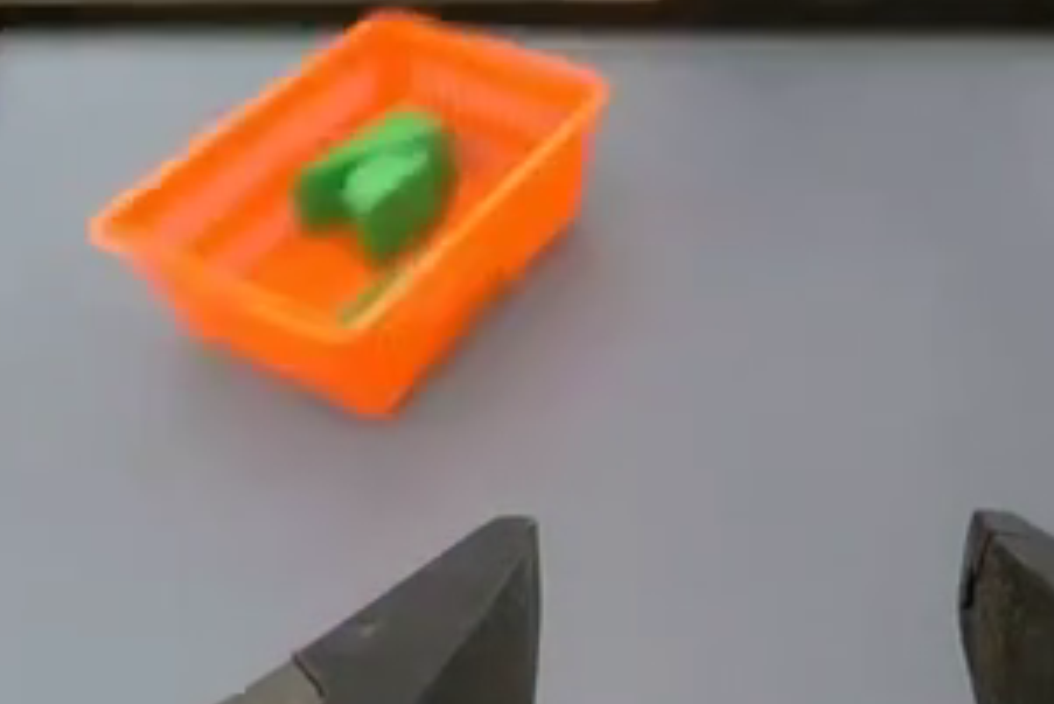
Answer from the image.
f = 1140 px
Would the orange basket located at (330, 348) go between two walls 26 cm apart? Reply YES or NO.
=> YES
